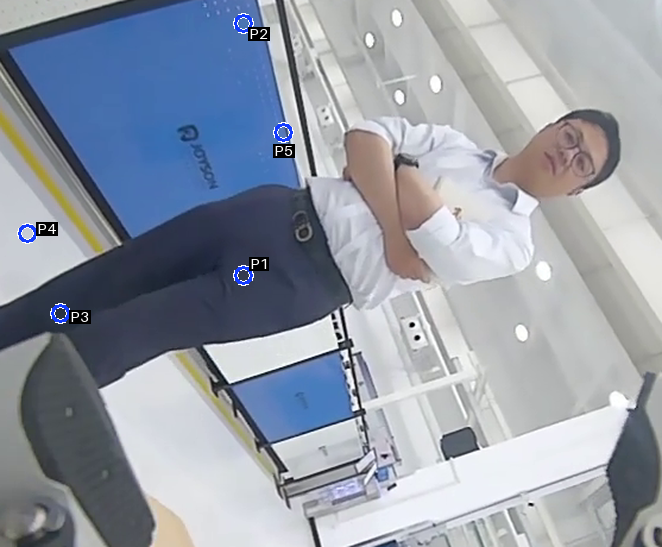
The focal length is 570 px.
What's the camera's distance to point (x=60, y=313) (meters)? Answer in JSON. {"result_m": 1.3}
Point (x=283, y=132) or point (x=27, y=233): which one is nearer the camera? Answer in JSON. {"result": "point (x=27, y=233)"}
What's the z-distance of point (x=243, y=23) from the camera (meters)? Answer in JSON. {"result_m": 2.3}
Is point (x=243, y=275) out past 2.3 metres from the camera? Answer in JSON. {"result": false}
